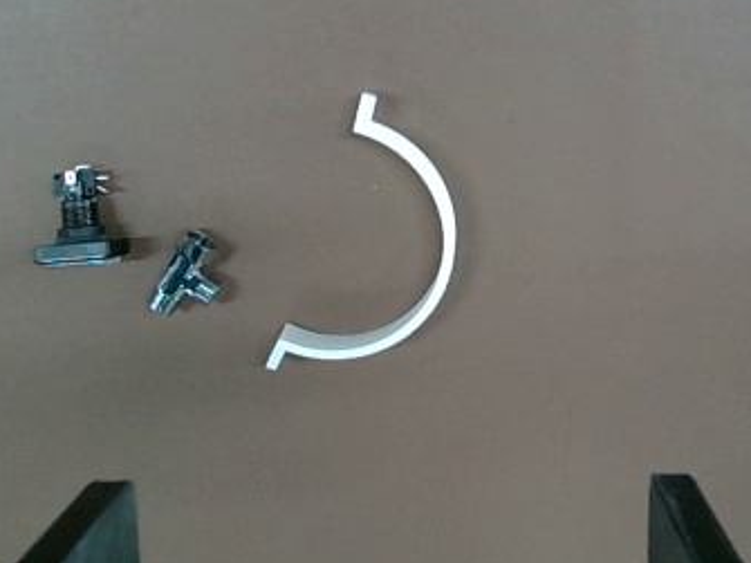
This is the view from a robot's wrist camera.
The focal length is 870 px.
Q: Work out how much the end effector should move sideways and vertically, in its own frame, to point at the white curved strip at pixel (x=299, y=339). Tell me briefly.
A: Go 9.4 centimetres left and 8.9 centimetres down.
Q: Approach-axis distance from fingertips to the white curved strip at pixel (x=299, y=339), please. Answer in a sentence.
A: The white curved strip at pixel (x=299, y=339) lies ahead of the gripper tips, along the gripper axis, by 41.3 centimetres.
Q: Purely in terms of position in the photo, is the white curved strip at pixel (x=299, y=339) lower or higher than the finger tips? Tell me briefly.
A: The white curved strip at pixel (x=299, y=339) is higher in the photo.
